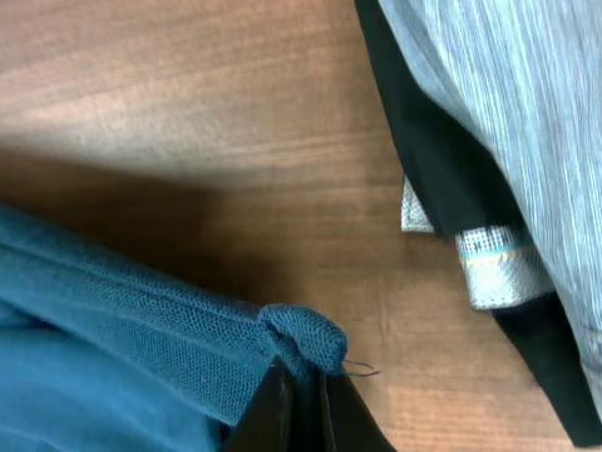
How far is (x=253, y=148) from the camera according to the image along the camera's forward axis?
0.213 meters

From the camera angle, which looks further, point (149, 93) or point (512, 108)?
point (149, 93)

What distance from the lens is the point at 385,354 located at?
20.1cm

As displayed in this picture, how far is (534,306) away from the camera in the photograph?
0.151m

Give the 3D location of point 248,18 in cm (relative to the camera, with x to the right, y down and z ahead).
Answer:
(-2.7, -10.7, 21.0)

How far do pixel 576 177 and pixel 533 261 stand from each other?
0.042 m

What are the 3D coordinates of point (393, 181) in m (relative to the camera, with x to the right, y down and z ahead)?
(0.044, -0.021, 0.194)

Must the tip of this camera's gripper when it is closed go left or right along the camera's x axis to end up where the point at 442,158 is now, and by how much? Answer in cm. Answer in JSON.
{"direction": "right", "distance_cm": 4.8}

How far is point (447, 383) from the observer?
0.633ft

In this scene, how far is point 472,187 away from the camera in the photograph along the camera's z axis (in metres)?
0.141

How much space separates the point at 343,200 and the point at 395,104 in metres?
0.059

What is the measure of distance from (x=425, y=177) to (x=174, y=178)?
141 millimetres

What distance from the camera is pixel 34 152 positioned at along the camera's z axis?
0.256 m

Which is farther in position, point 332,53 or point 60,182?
point 60,182

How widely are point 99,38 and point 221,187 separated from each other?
0.116 metres

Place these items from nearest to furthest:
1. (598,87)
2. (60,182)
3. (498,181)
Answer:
1. (598,87)
2. (498,181)
3. (60,182)

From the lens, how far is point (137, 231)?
23.8 cm

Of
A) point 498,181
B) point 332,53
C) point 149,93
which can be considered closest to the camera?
point 498,181

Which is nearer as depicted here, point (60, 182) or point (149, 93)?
point (149, 93)

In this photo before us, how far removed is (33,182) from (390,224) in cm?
22.2

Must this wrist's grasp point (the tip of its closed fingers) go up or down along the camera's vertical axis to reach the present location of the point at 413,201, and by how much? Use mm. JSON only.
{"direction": "up", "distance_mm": 45}

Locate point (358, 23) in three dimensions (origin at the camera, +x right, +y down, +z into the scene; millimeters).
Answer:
(28, -97, 193)

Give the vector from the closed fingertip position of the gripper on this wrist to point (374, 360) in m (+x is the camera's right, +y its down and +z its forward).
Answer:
(0.034, 0.033, 0.108)

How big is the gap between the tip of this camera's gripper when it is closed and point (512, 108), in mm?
93

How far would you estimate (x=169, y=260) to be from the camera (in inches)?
9.18

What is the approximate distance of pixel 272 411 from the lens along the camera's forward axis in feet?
0.215
